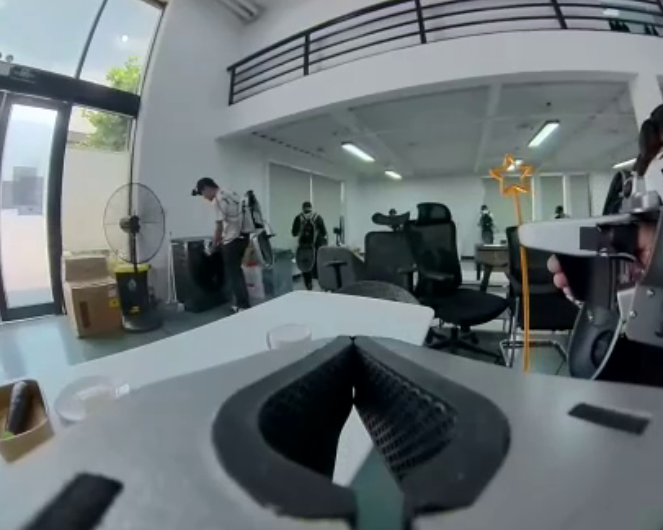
Q1. Is the point at (196, 141) more distant from the camera than 20ft? (yes/no)
A1. no

Q2. So how much further back is the point at (330, 162) than the point at (317, 331), then? Answer in feet.
A2. 18.3

Q3. I need to know which of the point at (255, 320) and the point at (263, 176) is farther from the camera.
A3. point at (263, 176)

Q4. Distance of the point at (546, 364) from the lens? Answer in feet.
A4. 4.9

